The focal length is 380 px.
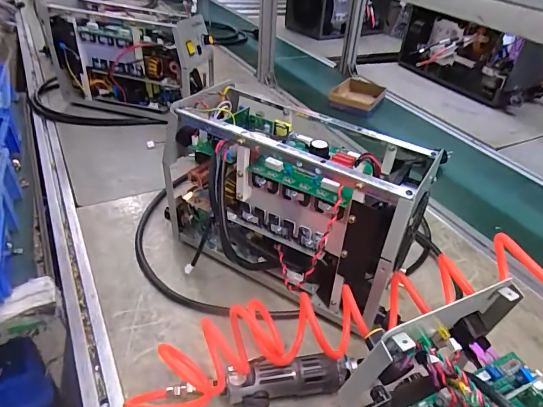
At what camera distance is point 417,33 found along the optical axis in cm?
146.3

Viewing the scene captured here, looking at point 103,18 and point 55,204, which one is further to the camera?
point 103,18

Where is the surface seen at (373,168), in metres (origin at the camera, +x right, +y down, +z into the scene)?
(0.127, -0.044, 0.469)

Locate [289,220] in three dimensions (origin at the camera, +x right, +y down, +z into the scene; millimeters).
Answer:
(25, 23, 505)

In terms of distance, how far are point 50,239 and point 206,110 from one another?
34.9cm

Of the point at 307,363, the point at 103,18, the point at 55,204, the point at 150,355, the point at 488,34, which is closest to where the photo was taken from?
the point at 307,363

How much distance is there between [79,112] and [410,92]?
115.4cm

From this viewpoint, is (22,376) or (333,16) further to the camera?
(333,16)

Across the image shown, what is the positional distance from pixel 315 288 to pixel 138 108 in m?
0.726

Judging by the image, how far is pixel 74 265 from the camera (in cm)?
61.4

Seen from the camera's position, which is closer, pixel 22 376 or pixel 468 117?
pixel 22 376

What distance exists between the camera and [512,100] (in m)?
1.203

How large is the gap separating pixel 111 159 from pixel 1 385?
0.471 metres

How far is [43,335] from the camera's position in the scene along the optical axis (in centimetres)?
53.4

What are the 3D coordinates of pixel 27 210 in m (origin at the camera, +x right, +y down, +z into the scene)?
(-0.414, 0.012, 0.697)

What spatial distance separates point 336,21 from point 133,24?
1.226 meters

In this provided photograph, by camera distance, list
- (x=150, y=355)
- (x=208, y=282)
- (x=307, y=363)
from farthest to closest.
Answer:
(x=208, y=282), (x=150, y=355), (x=307, y=363)

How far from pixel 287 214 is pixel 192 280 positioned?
19.4cm

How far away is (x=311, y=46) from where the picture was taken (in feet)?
6.044

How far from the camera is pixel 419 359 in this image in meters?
0.308

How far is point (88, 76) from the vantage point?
103.8 centimetres

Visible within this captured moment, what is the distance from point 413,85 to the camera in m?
1.483

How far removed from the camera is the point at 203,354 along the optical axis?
0.490 m
